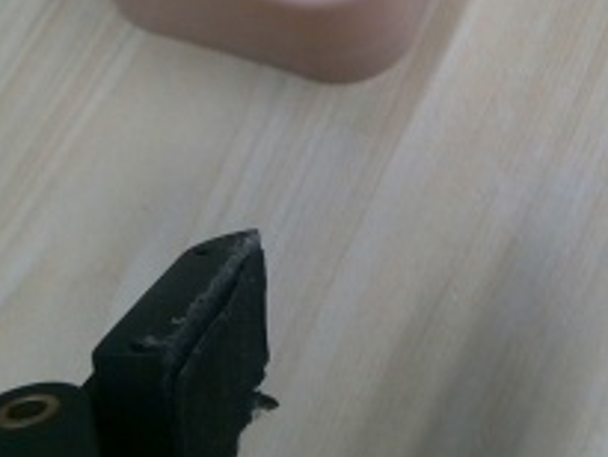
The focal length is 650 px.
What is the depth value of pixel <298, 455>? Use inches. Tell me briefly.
It's roughly 5.8in from the lens.

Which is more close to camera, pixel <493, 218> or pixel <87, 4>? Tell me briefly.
It looks like pixel <493, 218> is nearer.

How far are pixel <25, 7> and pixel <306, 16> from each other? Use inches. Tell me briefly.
3.6in

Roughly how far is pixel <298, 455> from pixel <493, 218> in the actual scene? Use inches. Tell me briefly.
About 2.8in.

